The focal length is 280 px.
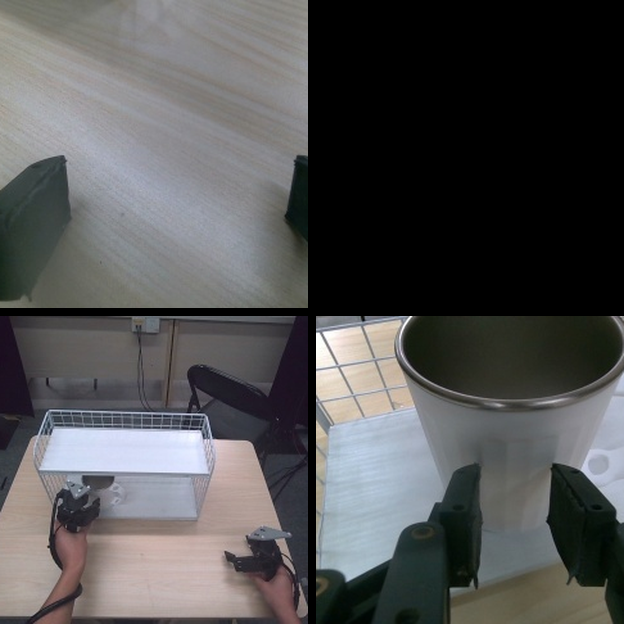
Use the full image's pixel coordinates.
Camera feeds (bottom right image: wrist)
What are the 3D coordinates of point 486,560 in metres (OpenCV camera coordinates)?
(0.009, 0.050, 0.155)

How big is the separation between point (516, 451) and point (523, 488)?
0.03 meters

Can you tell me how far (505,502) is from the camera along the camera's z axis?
0.408 feet

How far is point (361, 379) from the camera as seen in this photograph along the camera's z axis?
288 millimetres

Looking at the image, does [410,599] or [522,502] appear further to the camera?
[522,502]

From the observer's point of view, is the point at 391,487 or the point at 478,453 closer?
the point at 478,453

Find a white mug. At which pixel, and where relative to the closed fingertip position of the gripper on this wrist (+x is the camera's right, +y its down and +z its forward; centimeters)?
(519, 432), offset (-0.3, -1.9, -3.0)

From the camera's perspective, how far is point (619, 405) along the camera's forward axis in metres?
0.22

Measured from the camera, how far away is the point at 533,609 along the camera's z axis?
0.15 meters

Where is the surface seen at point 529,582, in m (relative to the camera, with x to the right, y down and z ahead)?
(0.035, 0.066, 0.160)

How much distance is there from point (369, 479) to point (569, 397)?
0.16m

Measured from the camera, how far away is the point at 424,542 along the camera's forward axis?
0.217 ft

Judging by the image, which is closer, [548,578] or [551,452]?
[551,452]

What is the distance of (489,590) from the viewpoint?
16.0cm

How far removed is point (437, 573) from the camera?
0.06 meters

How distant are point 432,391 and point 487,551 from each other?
0.10 metres

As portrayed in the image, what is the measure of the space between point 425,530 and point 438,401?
0.122ft

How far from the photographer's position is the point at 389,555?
163 millimetres
